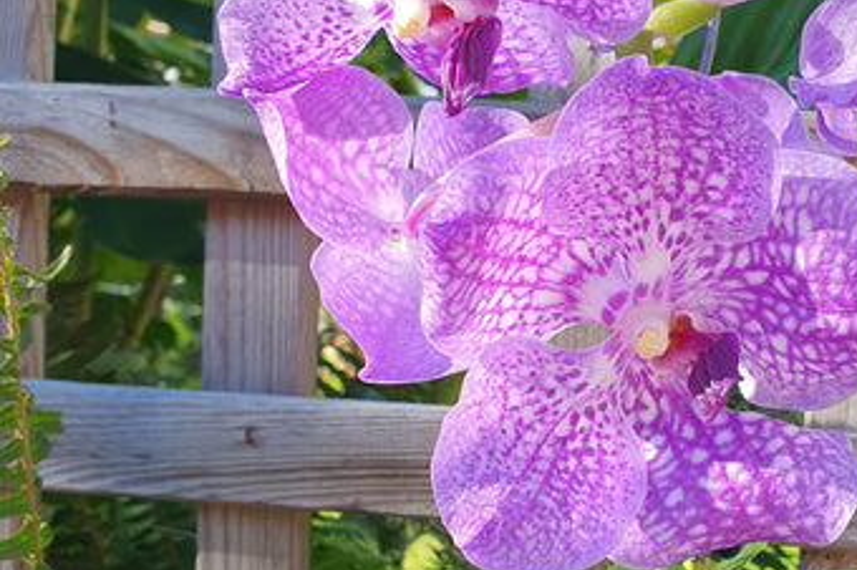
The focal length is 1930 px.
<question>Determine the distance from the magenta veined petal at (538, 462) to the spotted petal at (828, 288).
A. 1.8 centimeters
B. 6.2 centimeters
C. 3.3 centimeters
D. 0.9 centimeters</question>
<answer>B.</answer>
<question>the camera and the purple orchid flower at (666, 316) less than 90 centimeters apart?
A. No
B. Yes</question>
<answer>B.</answer>
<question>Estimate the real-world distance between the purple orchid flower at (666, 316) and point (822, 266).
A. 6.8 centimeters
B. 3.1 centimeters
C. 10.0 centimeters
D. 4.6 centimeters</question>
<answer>B.</answer>
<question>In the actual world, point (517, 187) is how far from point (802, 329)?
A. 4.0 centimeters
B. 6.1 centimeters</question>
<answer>B.</answer>
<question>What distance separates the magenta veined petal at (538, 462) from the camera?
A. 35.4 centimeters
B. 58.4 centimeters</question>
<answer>A.</answer>
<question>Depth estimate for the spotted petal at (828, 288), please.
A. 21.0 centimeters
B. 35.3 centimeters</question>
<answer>B.</answer>
